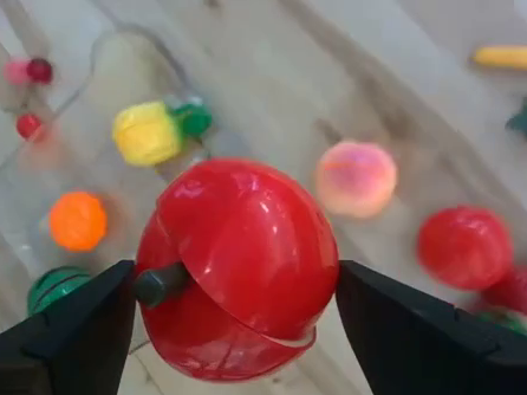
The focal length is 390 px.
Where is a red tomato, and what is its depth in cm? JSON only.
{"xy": [464, 246], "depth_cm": 23.9}
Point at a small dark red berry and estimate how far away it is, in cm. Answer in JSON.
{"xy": [39, 70], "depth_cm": 34.9}
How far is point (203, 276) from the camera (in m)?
0.083
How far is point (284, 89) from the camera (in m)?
0.300
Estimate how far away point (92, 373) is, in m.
0.071
